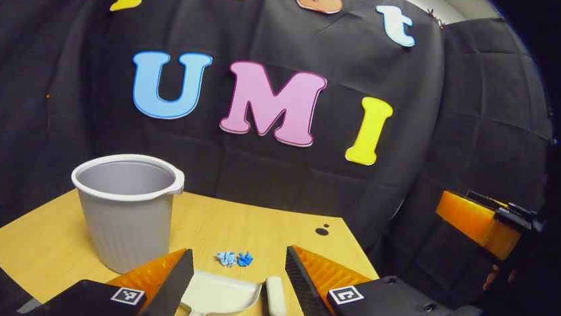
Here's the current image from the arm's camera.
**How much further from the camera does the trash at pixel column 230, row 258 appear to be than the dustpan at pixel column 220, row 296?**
roughly 13 centimeters

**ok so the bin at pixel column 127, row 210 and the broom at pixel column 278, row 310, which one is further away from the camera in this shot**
the broom

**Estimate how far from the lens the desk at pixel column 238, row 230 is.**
roughly 65 centimeters

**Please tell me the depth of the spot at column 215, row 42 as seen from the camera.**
roughly 68 centimeters

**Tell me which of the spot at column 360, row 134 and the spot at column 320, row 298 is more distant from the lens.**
the spot at column 360, row 134

